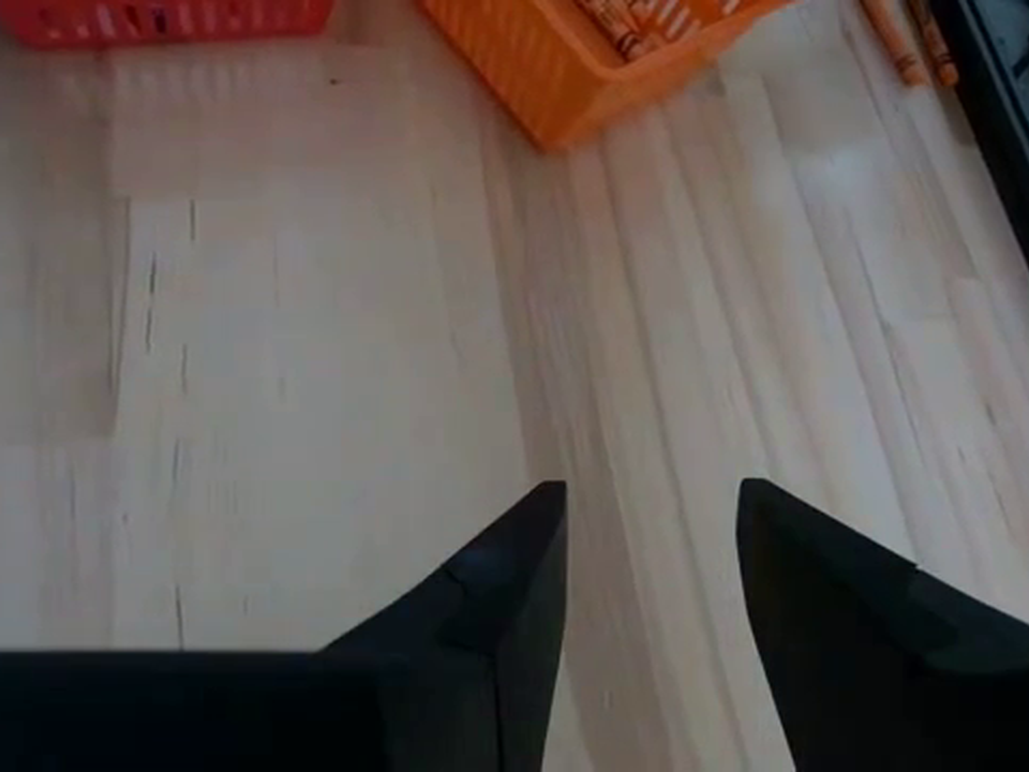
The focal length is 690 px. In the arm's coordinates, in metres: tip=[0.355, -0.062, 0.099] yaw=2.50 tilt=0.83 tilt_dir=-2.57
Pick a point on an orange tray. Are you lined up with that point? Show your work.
Orange tray: pixel (554, 71)
Where the gripper would land, going straight down: (499, 586)
Offset right in the image ≈ -0.001 m
Offset up in the image ≈ 0.158 m
Image right, in the arm's axes = (cos(yaw), sin(yaw)) = (cos(2.50), sin(2.50)) = (-0.801, 0.598)
Image up, in the arm's axes = (-sin(yaw), cos(yaw)) = (-0.598, -0.801)
Move = offset right × image right + offset up × image up = -0.001 × (-0.801, 0.598) + 0.158 × (-0.598, -0.801) = (-0.094, -0.127) m
Goal = tip + move = (0.355, -0.062) + (-0.094, -0.127) = (0.261, -0.189) m
Distance to move = √((-0.094)² + (-0.127)²) = 0.158 m
Lined up (within 0.02 m)? 0.158 ≥ 0.02, so no
